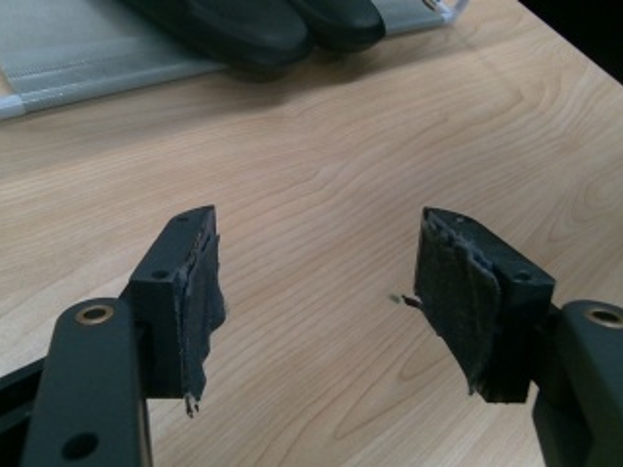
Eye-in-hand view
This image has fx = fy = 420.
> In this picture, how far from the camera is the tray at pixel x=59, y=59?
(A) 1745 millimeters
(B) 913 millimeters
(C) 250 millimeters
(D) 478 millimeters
(C) 250 millimeters
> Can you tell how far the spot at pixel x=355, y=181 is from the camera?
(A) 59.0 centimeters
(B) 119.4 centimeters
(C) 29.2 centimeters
(C) 29.2 centimeters
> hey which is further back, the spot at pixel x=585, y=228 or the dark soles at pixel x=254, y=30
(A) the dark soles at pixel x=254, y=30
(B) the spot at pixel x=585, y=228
(B) the spot at pixel x=585, y=228
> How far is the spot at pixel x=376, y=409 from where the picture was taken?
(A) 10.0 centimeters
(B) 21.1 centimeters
(B) 21.1 centimeters
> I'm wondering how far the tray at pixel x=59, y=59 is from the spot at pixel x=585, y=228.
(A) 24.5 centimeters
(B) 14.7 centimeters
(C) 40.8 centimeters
(C) 40.8 centimeters
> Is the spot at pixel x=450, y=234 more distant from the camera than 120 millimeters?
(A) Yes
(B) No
(B) No
